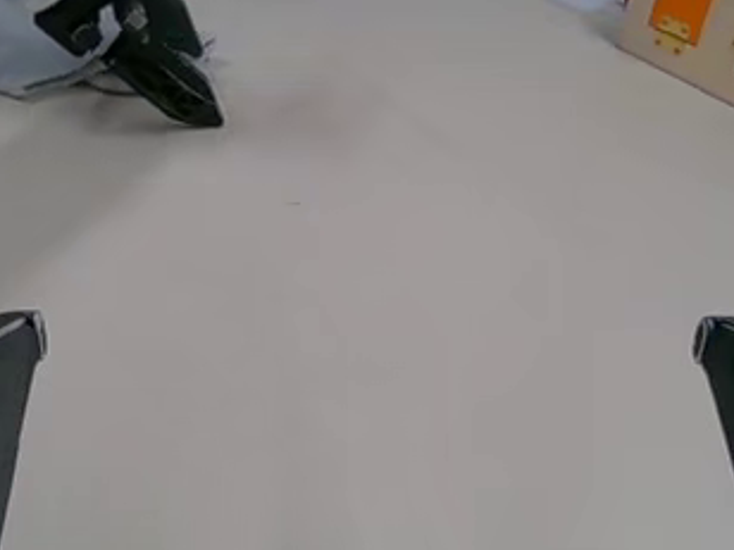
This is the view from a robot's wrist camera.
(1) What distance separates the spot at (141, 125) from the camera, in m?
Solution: 0.467 metres
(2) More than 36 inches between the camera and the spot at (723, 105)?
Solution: no
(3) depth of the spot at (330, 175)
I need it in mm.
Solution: 450 millimetres
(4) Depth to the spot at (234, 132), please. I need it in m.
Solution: 0.476 metres
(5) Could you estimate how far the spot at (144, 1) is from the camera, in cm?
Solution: 44.0 centimetres
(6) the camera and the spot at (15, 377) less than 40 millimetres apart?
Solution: no
